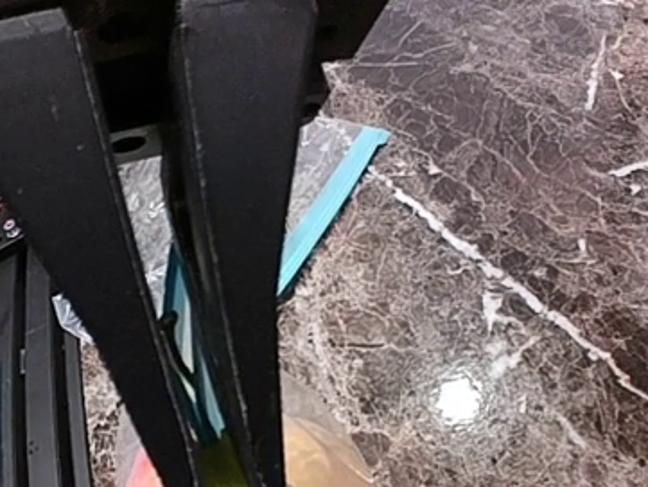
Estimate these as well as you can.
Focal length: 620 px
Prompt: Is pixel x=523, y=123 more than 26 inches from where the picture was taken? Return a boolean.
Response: false

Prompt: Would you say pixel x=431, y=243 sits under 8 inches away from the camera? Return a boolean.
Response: false

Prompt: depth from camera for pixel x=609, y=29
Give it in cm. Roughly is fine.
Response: Around 38 centimetres.

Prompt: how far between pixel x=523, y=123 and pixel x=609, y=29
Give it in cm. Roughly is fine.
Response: I get 12 centimetres.

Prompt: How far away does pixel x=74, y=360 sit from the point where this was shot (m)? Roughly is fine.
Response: It's 0.31 metres away.

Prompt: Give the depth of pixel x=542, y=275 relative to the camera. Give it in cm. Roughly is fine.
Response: I'd say 27 centimetres.

